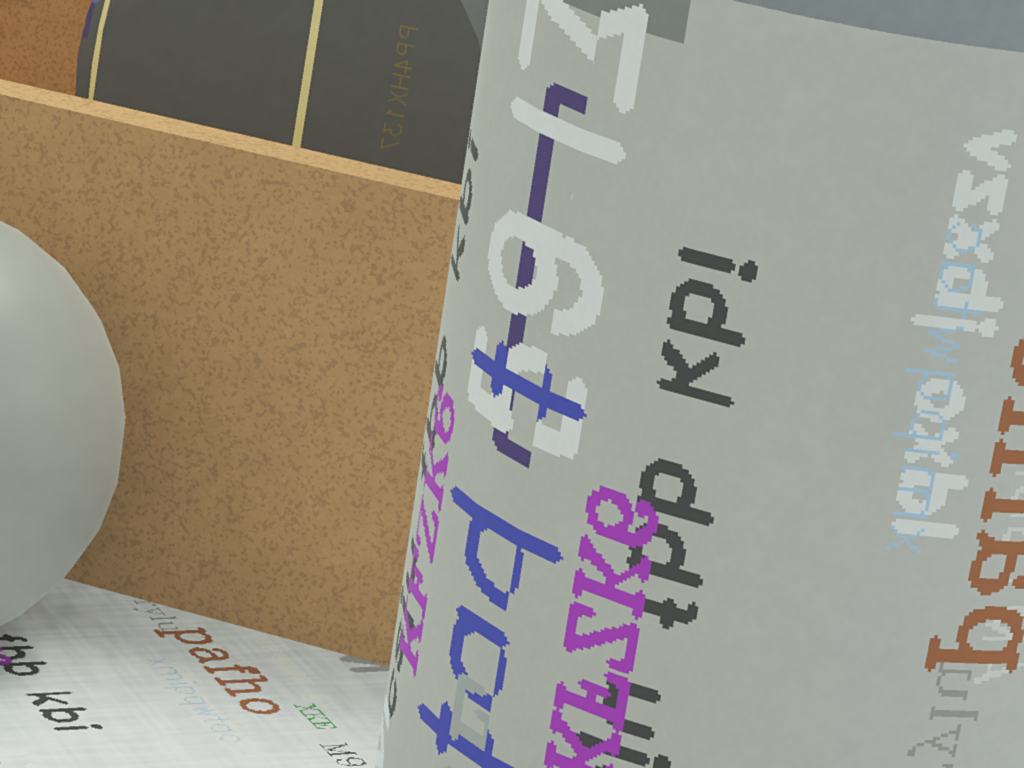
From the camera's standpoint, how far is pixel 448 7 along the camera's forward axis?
56.9 cm

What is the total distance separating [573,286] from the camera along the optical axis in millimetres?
313

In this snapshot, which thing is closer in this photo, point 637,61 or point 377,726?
point 637,61

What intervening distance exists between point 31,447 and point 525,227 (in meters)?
0.194

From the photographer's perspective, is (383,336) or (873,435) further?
(383,336)

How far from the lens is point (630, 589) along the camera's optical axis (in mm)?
314

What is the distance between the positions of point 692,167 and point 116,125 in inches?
9.93

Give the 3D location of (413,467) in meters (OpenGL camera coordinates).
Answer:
(-0.015, -0.013, -0.540)

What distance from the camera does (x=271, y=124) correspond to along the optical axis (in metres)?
0.582

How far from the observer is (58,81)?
0.758 m

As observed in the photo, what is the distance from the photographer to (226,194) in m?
0.540

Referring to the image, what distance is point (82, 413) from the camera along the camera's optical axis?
1.657 feet

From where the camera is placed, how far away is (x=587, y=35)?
30.9 centimetres

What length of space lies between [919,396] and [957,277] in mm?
11

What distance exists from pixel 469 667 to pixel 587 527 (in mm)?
22

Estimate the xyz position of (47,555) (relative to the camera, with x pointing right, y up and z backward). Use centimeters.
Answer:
(-6.6, -2.4, -50.8)

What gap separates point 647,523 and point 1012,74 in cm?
5.1

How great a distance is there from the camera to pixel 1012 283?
11.89 inches

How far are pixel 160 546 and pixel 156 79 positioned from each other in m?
0.081

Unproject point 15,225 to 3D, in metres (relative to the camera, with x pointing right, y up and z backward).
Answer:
(-0.077, 0.025, -0.553)
